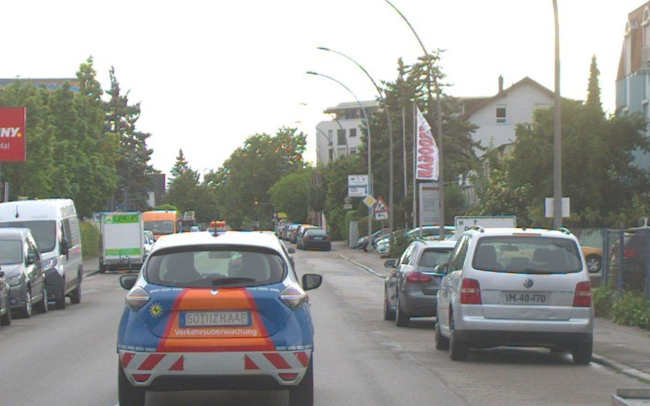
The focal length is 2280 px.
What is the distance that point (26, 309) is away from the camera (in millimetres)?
41575

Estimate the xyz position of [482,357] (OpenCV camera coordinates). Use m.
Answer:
(1.92, 1.87, 27.84)

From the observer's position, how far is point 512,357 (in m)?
28.6

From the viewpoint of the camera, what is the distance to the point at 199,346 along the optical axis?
18.7 m

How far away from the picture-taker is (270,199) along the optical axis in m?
18.9

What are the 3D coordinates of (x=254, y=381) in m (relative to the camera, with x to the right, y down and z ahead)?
(-0.58, 1.47, 18.79)

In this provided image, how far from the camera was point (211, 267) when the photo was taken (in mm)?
18837

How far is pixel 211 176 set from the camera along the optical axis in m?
18.9

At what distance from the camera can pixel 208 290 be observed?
1888 centimetres

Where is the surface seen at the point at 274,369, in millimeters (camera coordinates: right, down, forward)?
(-416, 1364, 18737)

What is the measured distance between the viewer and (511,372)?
83.7ft

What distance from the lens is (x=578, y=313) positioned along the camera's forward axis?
27350mm
